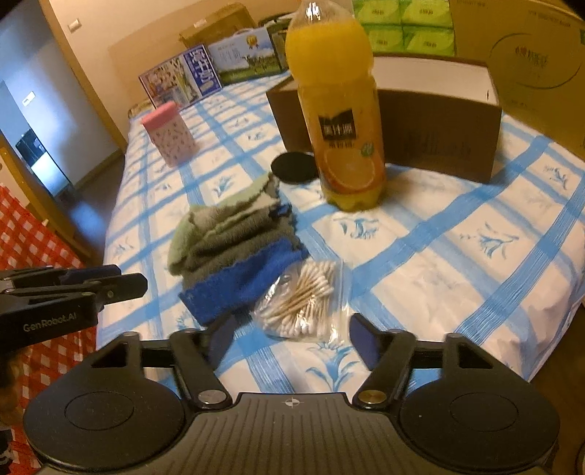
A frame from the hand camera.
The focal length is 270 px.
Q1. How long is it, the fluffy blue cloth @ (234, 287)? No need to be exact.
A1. 13cm

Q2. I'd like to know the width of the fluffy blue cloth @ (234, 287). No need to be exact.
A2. 4cm

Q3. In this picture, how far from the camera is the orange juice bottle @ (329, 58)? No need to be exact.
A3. 20cm

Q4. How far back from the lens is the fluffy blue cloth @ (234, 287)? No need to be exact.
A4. 26cm

